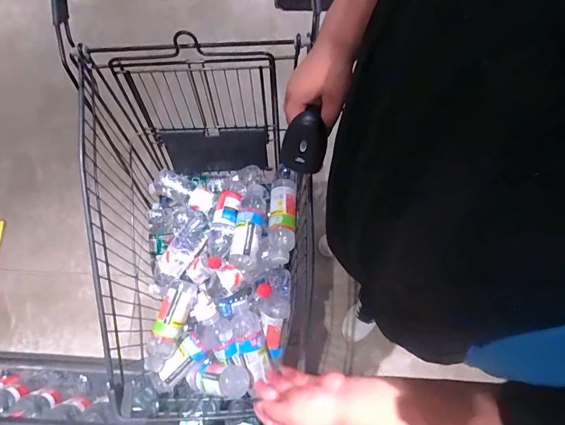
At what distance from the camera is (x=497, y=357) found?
11.18 inches

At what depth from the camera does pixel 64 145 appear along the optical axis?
1629mm

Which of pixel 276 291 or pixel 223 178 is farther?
pixel 223 178

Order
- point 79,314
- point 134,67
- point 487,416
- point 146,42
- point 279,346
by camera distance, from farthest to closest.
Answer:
point 146,42
point 79,314
point 279,346
point 134,67
point 487,416

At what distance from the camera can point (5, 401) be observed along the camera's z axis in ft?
3.40

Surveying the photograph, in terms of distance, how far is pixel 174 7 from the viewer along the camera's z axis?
147.4 cm

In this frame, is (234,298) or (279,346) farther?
(234,298)

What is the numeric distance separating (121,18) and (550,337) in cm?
178.9

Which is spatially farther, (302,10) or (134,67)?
(302,10)

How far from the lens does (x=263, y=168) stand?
39.27 inches

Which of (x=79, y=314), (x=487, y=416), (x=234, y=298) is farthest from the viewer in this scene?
(x=79, y=314)

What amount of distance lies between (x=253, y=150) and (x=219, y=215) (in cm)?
19.4

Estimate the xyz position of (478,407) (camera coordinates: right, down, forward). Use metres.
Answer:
(0.213, 0.211, 0.392)

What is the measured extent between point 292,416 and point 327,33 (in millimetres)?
499

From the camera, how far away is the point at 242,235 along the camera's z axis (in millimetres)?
842

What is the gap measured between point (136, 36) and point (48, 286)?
1.17 metres

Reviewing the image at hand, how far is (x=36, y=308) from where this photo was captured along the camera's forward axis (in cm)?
152.0

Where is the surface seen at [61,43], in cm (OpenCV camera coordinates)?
(-41.2, -31.5, 67.4)

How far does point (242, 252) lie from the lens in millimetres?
827

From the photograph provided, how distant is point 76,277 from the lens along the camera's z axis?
151.9 cm

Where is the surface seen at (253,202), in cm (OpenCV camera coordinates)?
(-7.1, -2.5, 89.6)

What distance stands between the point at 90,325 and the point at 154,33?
126.1 centimetres

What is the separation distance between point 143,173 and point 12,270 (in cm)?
100.2
